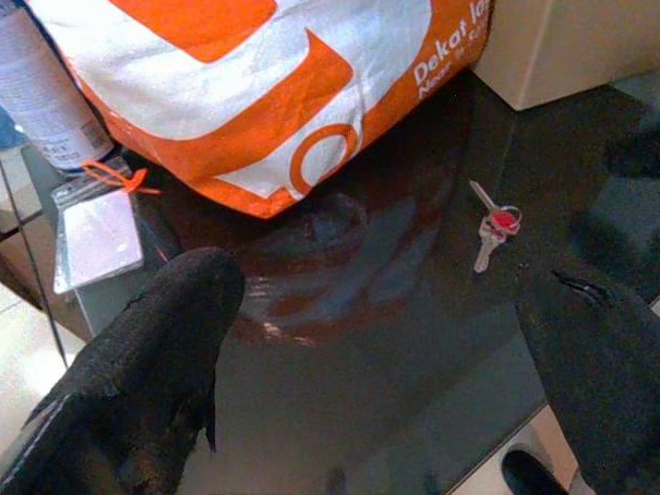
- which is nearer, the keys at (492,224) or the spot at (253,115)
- the spot at (253,115)
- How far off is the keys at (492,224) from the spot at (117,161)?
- 12.6 in
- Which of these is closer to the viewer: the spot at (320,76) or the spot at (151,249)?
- the spot at (320,76)
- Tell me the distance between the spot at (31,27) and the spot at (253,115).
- 6.8 in
